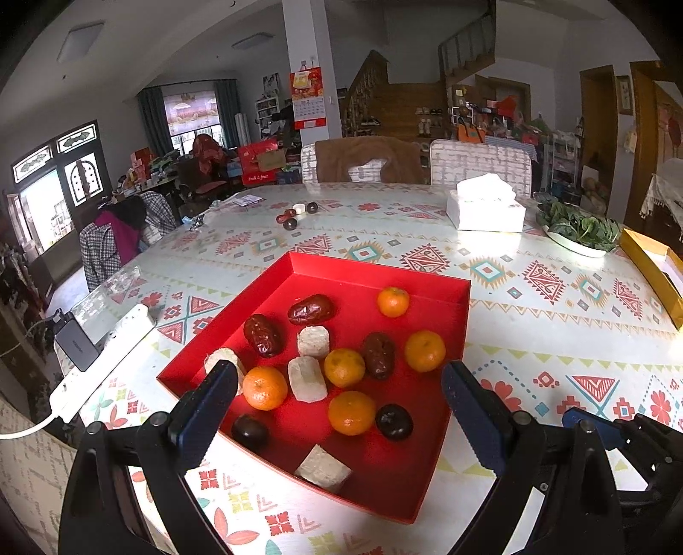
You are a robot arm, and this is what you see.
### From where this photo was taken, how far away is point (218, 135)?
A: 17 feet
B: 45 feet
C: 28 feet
A: 17 feet

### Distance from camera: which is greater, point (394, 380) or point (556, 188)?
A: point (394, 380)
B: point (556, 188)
B: point (556, 188)

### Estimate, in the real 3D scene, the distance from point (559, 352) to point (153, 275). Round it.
2 feet

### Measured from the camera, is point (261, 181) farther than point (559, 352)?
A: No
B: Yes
B: Yes

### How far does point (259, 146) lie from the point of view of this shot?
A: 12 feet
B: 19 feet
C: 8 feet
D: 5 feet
C: 8 feet

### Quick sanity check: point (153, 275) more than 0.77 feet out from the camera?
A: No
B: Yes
B: Yes

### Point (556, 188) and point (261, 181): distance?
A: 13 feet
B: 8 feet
A: 13 feet

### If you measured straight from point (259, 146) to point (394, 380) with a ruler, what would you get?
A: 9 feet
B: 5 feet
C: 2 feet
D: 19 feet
A: 9 feet

